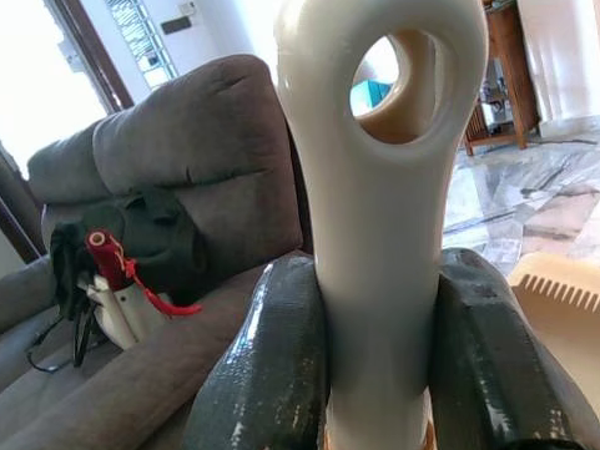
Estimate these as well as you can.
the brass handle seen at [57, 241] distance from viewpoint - Not in this picture.
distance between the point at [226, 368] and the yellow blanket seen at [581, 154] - Not in view.
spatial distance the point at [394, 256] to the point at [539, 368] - 24 millimetres.
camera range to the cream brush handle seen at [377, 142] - 66 millimetres.
